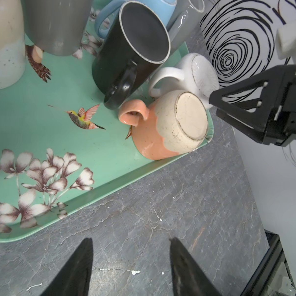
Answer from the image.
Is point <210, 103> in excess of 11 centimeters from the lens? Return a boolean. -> True
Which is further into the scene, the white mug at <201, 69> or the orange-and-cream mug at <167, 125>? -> The white mug
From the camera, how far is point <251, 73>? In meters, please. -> Roughly 0.499 meters
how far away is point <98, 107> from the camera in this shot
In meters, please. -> Roughly 0.255 meters
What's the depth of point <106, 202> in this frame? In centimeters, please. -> Roughly 24.0 centimeters
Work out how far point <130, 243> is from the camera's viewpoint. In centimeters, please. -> Roughly 25.1 centimeters
